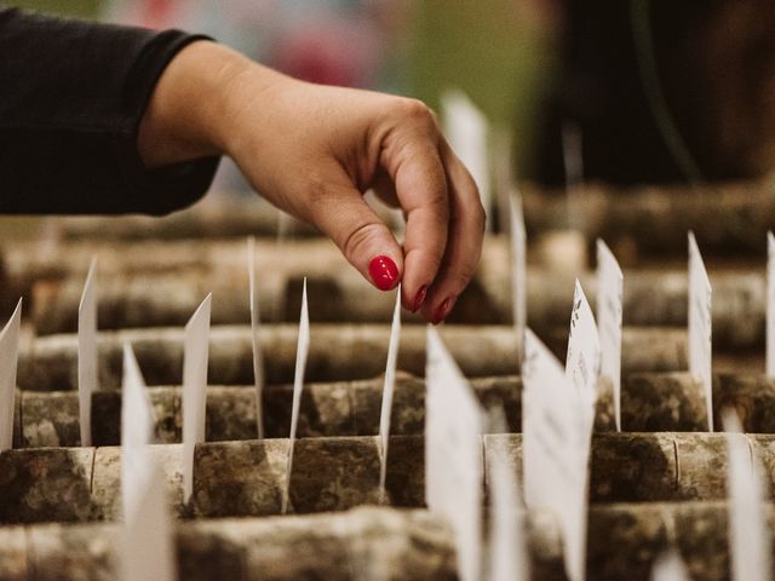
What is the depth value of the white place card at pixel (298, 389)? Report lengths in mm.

Close to 589mm.

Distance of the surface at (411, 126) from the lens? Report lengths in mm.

The camera is 707mm from the surface at (411, 126).

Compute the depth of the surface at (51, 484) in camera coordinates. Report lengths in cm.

Around 59.4cm.

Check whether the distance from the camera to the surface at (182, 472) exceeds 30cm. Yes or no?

yes

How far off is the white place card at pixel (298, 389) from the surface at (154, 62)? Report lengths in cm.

The distance is about 22.2cm.

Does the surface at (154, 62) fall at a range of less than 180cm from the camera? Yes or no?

yes

